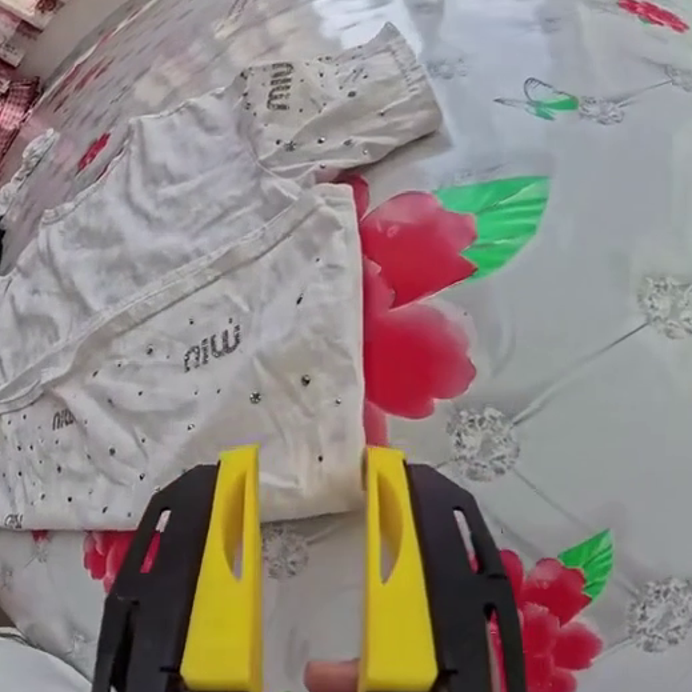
Looking at point column 348, row 160 and point column 503, row 248, what sits nearer the lens is point column 503, row 248.
The z-distance from the camera to point column 78, row 278 is 40 cm.
Comparing point column 63, row 546 with point column 562, row 650, the object at greater depth is point column 63, row 546.
Point column 348, row 160 and point column 410, row 351 sit about 17 cm from each other.
Point column 562, row 650 and point column 63, row 546 sit about 43 cm from each other.
